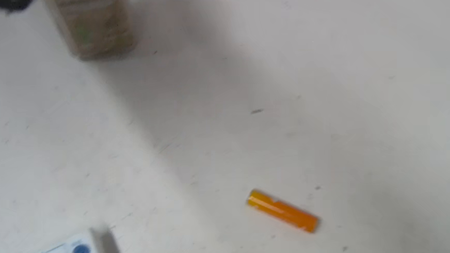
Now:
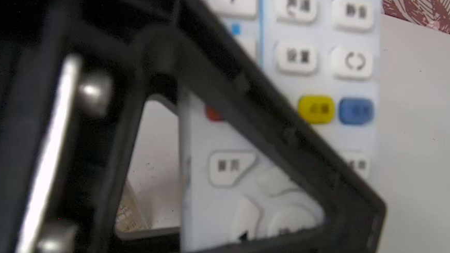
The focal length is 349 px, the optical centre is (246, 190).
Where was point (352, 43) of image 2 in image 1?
moved
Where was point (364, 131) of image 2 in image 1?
moved
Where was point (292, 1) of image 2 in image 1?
moved
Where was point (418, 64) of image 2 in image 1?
out of view
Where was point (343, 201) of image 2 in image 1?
moved
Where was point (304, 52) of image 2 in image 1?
moved
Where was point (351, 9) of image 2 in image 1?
moved
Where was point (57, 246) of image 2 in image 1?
out of view
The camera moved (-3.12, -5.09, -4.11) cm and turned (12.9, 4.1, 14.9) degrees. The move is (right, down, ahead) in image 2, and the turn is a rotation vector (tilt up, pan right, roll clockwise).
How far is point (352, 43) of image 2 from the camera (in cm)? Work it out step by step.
Same point in image 1: it moved, so can't triangulate
Estimated depth ≈ 8.2 cm
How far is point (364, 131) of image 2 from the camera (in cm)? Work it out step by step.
Same point in image 1: it moved, so can't triangulate
Estimated depth ≈ 8.5 cm
